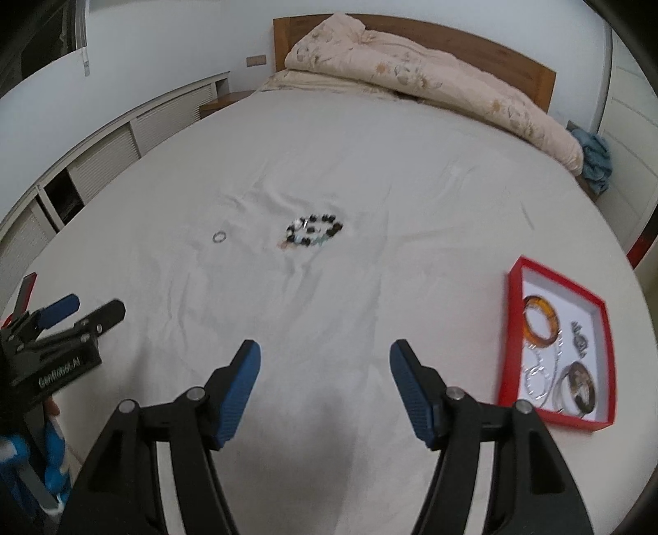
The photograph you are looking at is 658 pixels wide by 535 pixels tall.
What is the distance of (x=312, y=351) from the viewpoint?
233 mm

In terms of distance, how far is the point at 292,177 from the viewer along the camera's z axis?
430 millimetres

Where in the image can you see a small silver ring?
(219, 237)

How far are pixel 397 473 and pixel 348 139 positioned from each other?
25.31 inches

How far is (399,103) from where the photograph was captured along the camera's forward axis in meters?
0.892

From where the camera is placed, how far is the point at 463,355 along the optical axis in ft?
0.740

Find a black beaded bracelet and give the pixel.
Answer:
[315, 231]

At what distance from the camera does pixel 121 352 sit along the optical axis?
21.7cm

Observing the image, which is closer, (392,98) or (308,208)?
(308,208)

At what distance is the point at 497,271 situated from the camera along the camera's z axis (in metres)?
0.295

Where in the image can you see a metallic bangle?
(575, 387)

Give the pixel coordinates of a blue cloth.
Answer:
(594, 159)

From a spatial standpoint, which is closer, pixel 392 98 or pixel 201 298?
pixel 201 298

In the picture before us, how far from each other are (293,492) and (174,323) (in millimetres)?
215

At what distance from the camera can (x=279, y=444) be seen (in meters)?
0.178

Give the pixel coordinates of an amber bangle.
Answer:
[541, 319]

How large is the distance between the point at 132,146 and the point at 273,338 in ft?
4.941

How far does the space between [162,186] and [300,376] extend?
1.634 feet

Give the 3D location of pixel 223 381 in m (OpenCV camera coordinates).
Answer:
(-0.037, 0.038, 0.081)

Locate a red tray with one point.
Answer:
[554,276]

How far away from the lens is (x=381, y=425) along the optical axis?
188 mm

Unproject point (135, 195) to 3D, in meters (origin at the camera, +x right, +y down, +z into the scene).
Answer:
(-0.437, -0.187, 0.437)

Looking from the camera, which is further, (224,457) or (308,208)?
(308,208)
